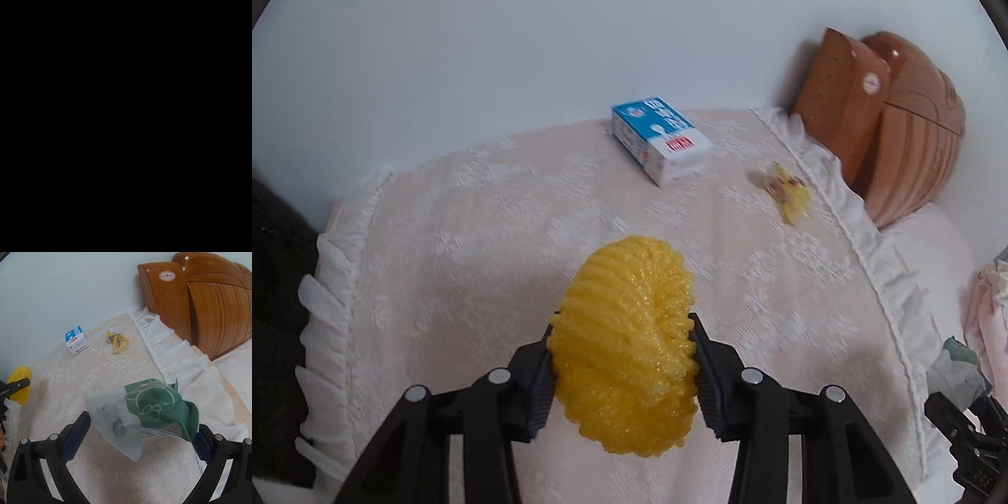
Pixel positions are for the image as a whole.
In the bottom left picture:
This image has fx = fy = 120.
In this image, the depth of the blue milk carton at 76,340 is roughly 32.0 cm.
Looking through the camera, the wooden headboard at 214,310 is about 31.9 cm away.
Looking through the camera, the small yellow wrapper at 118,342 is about 28.8 cm away.
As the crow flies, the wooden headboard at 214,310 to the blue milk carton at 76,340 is 51.4 cm.
